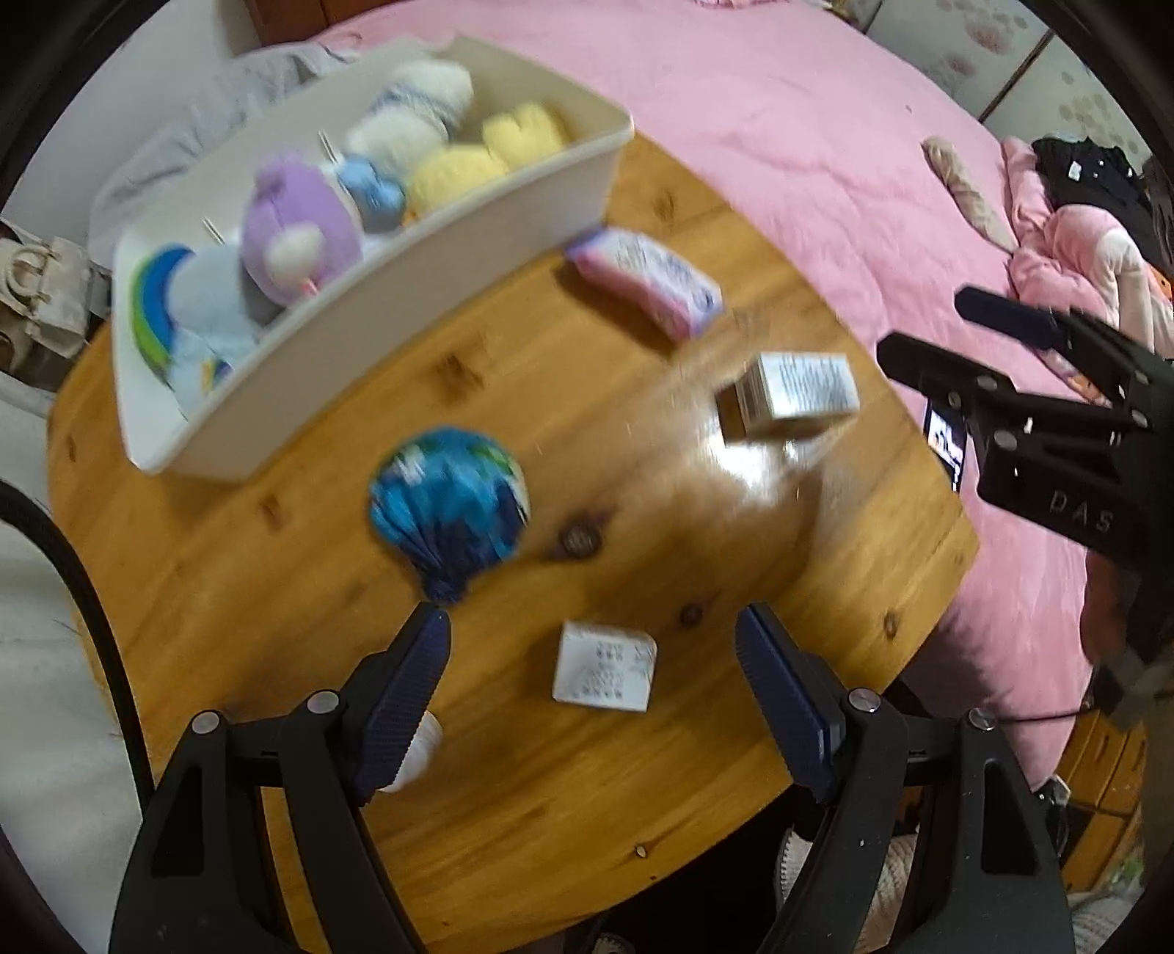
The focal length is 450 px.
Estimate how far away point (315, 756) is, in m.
0.057
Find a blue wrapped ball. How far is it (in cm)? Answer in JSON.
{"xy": [447, 505], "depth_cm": 19.1}
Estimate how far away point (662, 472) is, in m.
0.235
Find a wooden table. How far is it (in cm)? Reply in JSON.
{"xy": [293, 587], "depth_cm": 21.1}
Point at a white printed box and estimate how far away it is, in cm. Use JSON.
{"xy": [795, 392], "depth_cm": 20.9}
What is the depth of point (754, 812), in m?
0.206
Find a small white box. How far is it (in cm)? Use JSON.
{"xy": [602, 664], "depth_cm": 17.9}
